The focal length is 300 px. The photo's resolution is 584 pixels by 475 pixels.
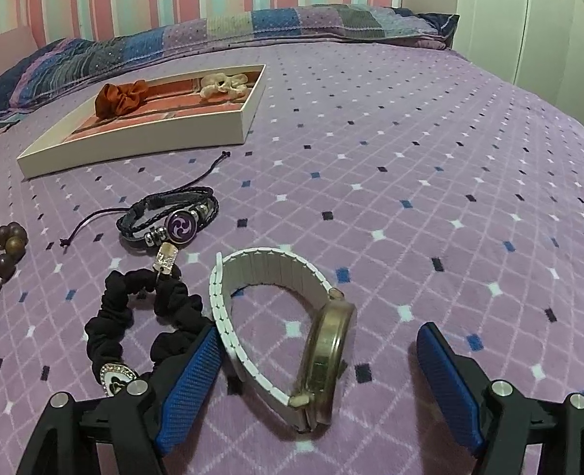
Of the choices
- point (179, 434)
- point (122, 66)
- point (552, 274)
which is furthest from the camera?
point (122, 66)

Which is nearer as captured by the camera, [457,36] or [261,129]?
[261,129]

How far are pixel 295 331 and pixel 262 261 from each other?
3.7 centimetres

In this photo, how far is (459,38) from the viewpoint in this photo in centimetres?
89.6

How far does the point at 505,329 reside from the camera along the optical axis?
110 mm

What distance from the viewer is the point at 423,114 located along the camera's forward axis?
0.324 m

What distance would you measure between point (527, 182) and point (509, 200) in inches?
2.17

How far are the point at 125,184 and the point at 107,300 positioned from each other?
0.511 ft

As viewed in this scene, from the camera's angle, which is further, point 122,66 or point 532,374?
point 122,66

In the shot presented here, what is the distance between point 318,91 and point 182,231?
0.318 meters

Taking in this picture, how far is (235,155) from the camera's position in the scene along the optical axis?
25.9 centimetres

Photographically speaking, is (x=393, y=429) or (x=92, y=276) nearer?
(x=393, y=429)

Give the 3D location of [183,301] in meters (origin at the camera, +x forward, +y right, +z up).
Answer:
(0.120, -0.047, -0.027)

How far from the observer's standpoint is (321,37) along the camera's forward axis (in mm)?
895

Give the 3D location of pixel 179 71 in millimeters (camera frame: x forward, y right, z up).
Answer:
(640, -294, 422)

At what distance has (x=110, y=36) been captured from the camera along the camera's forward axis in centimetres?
120.7

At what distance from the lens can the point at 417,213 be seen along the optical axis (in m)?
0.179

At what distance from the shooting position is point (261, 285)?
145 mm

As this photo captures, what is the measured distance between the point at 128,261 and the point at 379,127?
264 mm

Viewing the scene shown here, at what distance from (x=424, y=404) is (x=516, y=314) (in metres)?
0.071

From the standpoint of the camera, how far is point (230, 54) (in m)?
0.772

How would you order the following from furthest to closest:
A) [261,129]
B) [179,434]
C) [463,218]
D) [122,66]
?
1. [122,66]
2. [261,129]
3. [463,218]
4. [179,434]

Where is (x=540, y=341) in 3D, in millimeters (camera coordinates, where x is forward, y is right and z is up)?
(101, 119, -49)
